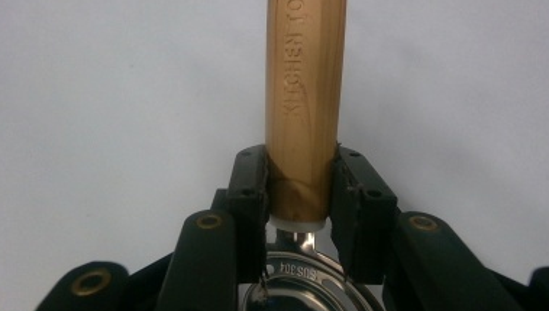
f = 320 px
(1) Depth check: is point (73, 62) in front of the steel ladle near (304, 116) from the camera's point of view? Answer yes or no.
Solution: No
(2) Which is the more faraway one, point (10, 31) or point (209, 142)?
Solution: point (10, 31)
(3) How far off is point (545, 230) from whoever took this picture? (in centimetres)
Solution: 14.4
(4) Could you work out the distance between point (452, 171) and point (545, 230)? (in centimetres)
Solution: 4.5
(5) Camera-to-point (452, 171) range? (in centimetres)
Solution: 15.6
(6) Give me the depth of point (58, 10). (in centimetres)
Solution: 21.6
